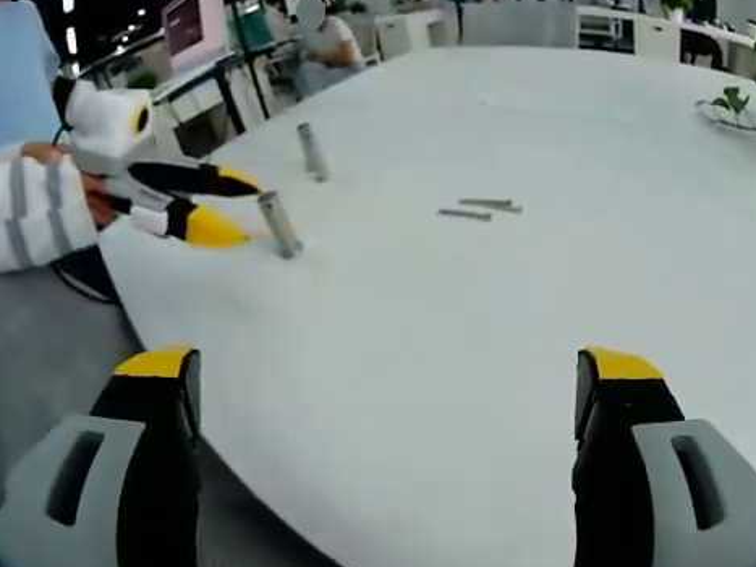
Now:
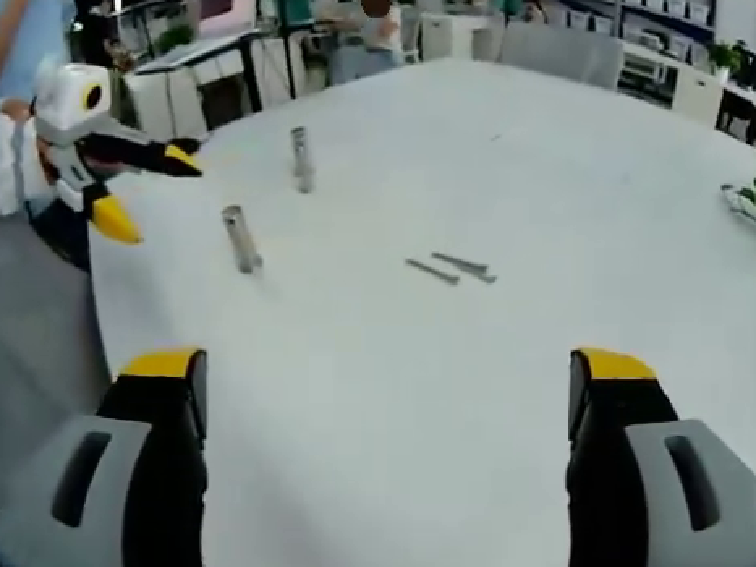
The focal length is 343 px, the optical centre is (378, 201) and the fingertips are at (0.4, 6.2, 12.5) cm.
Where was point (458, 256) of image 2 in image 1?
[483, 198]
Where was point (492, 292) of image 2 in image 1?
[522, 221]
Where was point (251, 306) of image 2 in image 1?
[304, 283]
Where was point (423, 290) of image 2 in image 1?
[461, 233]
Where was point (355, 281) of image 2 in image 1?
[397, 238]
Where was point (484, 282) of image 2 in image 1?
[513, 214]
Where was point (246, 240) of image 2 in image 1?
[285, 226]
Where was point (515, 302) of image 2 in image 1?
[544, 223]
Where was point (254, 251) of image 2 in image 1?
[294, 237]
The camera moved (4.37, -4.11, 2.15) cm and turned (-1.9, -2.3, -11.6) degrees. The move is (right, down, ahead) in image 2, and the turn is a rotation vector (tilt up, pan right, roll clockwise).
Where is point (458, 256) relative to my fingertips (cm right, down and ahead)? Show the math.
In image 1: (483, 198)
Lens distortion: small
With the camera's turn undone = (483, 198) rotated by (1.9, 2.3, 11.6) degrees = (498, 209)
Shift in y = 209 - 256 = -47 px
Pixels from centre = 209 - 201 = 8 px
Depth = (focal length * move down - pixels from centre * move ahead) / shift = (343 * (-4.11) - 8 * 2.15) / (-47) = (-1409.73 - 17.2) / (-47) = -1426.93 / (-47) = 30.4 cm
Right of the camera ~ 7.3 cm
Down from the camera ~ 5.0 cm
Offset = (right, down, depth) - fingertips = (7.3, 5.0, 30.4) - (0.4, 6.2, 12.5) = (6.9, -1.2, 17.9) cm
Is that point where the fingertips would close? no
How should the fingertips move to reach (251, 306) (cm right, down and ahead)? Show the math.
In image 1: (304, 283)
Lens distortion: too large to triangulate
Depth ~ 26.8 cm
Right of the camera ~ -10.8 cm
Down from the camera ~ 8.9 cm
Offset = (right, down, depth) - fingertips = (-10.8, 8.9, 26.8) - (0.4, 6.2, 12.5) = (-11.2, 2.7, 14.3) cm
Is that point where the fingertips would close? no
